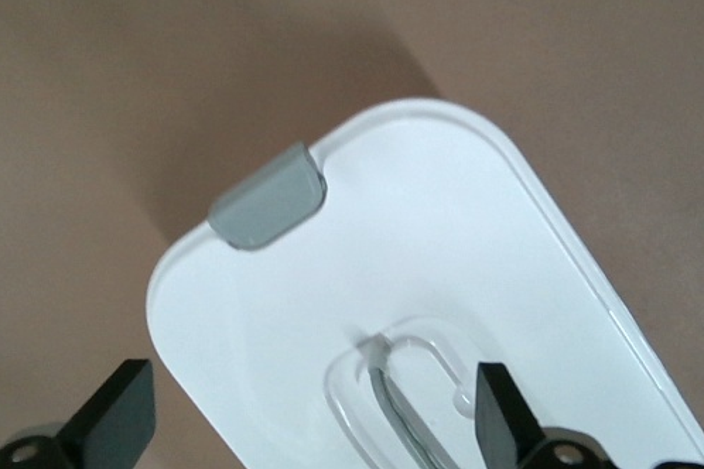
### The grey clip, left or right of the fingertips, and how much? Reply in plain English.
Roughly 30 millimeters left.

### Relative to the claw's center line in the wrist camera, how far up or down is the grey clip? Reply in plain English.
Target offset 42 millimeters up.

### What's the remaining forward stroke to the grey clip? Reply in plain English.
About 121 millimeters, forward only.

